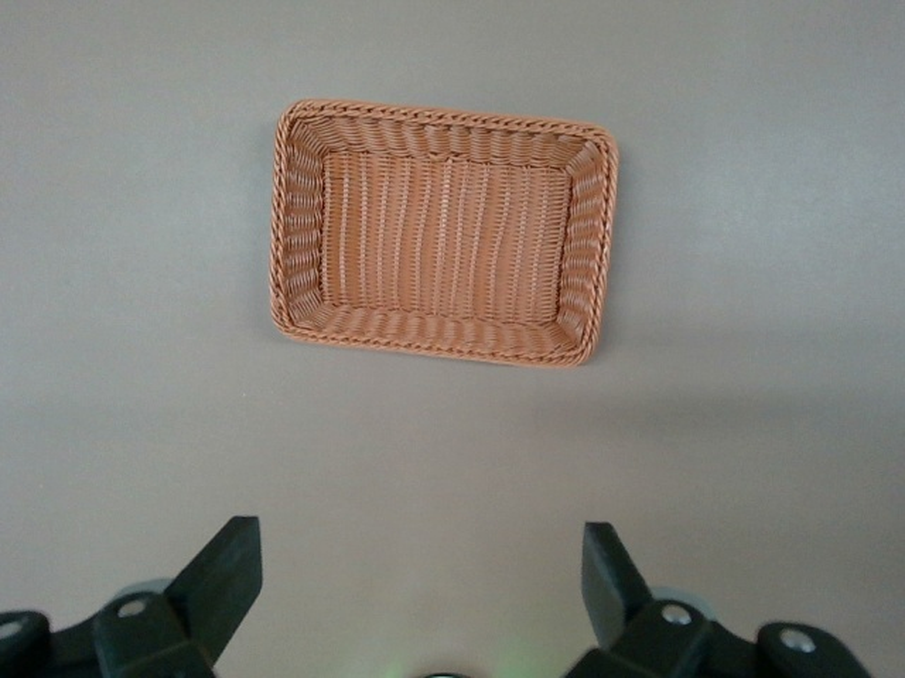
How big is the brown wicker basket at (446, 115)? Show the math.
Real span ≈ 34.6 cm
Opposite edges: (271, 217), (609, 249)
Apparent span = √((609 - 271)² + (249 - 217)²) = 340 px
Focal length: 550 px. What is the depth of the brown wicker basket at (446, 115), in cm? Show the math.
Depth = focal length · real span / apparent span = 550 · 34.6 / 340 = 56.0 cm
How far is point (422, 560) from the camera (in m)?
0.675
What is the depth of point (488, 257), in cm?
61.5
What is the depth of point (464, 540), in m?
0.669
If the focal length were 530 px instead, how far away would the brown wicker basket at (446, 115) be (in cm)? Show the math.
Depth = focal length · real span / apparent span = 530 · 34.6 / 340 = 53.9 cm
